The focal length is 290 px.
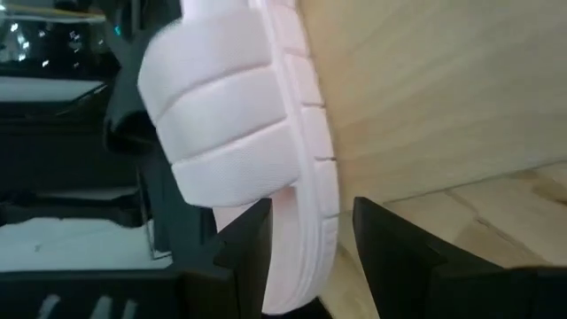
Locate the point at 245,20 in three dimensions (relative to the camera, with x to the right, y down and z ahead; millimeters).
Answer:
(-17, -57, 116)

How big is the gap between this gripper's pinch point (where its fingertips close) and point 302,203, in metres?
0.014

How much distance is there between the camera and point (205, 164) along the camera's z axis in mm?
120

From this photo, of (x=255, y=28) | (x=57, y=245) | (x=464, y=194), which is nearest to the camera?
(x=255, y=28)

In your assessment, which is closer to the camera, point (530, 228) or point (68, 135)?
point (530, 228)

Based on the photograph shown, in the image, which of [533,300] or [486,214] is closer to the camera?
[533,300]

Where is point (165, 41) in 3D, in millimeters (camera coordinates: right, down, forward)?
(-50, -48, 115)

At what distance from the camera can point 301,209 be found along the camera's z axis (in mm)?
122

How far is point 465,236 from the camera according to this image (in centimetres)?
23.3

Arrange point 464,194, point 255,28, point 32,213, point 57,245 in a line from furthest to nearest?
1. point 57,245
2. point 32,213
3. point 464,194
4. point 255,28

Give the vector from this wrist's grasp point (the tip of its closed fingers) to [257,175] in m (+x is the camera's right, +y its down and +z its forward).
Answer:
(-0.023, -0.012, 0.008)

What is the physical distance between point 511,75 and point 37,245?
113.78 inches

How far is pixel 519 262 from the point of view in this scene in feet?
0.674

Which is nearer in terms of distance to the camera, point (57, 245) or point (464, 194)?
point (464, 194)

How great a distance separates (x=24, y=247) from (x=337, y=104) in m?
2.861

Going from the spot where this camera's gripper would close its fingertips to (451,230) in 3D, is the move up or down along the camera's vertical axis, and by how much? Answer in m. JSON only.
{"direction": "down", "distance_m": 0.042}

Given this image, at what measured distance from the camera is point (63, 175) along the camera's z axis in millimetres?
597

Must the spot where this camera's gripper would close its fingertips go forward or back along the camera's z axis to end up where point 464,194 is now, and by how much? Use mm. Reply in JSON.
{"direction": "forward", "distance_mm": 121}

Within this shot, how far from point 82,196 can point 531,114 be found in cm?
78.5

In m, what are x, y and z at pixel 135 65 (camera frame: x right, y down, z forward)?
(-0.122, -0.076, 0.226)

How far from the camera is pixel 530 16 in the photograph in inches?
2.93

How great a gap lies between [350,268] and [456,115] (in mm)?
283

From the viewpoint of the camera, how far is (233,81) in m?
0.114

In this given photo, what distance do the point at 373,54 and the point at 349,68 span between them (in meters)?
0.013

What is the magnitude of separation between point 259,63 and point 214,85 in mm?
20

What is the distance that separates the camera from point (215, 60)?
113mm

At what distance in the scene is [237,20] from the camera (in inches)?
4.53
